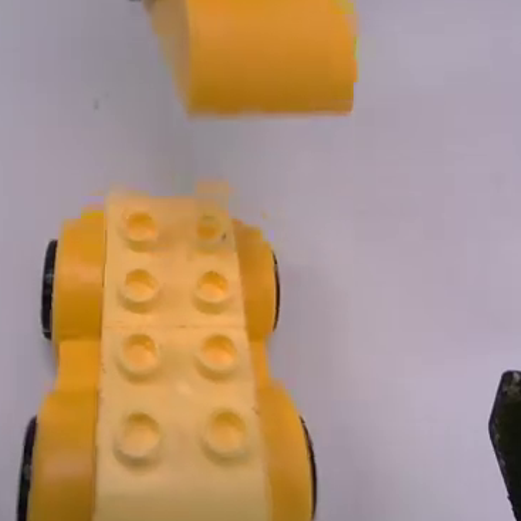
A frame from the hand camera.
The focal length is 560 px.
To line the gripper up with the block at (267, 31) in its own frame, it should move 0.3 inches right and 2.3 inches up.
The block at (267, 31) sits 2.6 inches from the gripper's fingertips.
